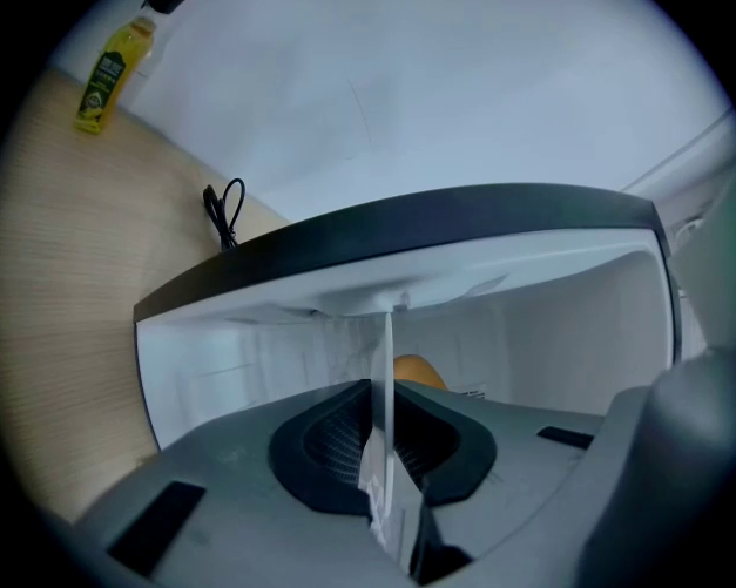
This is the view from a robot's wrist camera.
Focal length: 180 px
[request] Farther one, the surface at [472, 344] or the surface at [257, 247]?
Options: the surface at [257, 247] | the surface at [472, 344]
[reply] the surface at [472, 344]
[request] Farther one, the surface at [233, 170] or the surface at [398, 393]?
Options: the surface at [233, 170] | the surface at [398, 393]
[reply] the surface at [233, 170]
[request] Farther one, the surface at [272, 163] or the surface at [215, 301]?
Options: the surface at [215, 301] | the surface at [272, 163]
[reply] the surface at [272, 163]
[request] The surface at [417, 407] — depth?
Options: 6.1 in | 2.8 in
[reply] 2.8 in
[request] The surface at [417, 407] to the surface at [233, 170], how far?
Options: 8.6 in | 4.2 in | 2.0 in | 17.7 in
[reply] 17.7 in
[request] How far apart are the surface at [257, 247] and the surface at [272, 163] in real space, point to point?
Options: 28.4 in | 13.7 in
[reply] 13.7 in
